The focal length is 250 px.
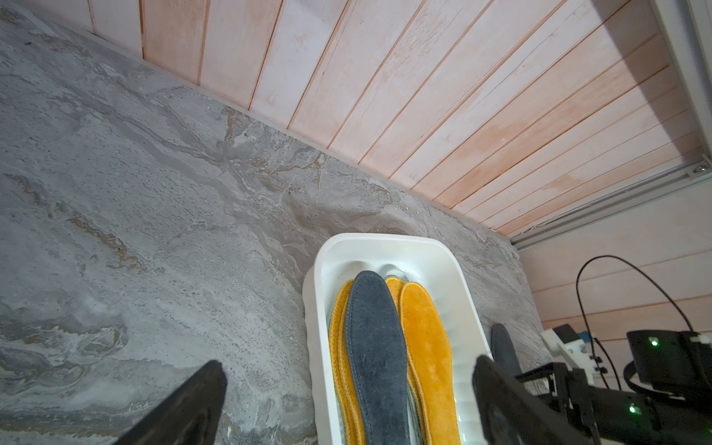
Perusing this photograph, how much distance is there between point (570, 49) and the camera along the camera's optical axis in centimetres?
33.4

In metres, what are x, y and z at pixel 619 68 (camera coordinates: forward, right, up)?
(0.353, 0.381, 0.212)

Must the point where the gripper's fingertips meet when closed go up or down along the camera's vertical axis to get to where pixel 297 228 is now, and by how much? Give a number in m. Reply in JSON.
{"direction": "up", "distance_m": 0.050}

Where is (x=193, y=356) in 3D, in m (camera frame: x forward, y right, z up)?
(0.221, -0.139, -0.107)

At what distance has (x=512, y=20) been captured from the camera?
30.7 centimetres

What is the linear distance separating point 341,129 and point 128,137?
280 millimetres

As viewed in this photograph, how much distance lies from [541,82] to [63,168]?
58.1 cm

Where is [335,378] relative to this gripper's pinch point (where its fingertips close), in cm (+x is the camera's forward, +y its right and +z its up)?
(16.2, -1.5, -9.4)

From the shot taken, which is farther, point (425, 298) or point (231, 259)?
point (425, 298)

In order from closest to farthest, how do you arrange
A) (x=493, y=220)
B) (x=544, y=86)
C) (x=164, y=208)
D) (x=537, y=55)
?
(x=164, y=208)
(x=537, y=55)
(x=544, y=86)
(x=493, y=220)

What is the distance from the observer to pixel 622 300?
20.97 inches

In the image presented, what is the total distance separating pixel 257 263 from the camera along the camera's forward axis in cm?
28.5

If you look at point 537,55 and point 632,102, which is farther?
point 632,102

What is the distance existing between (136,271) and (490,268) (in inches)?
24.05

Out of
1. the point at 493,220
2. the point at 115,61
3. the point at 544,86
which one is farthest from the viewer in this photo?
the point at 493,220

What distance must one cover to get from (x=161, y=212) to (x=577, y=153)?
674mm

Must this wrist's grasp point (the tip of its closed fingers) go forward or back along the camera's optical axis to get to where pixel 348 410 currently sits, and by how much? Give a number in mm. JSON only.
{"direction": "forward", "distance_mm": 147}

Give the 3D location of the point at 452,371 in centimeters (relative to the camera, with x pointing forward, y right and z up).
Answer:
(32.5, 13.4, -17.5)

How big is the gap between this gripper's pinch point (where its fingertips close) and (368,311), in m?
0.195

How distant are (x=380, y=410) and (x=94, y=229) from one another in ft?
0.991

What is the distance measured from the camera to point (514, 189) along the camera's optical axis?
1.822 feet

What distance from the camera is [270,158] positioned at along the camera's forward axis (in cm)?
35.1

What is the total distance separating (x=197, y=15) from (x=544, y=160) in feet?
1.986

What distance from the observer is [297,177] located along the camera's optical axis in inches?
14.31

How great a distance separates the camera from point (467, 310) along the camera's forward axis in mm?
342

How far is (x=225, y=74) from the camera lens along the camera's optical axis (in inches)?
13.67

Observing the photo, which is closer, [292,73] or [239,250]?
[239,250]
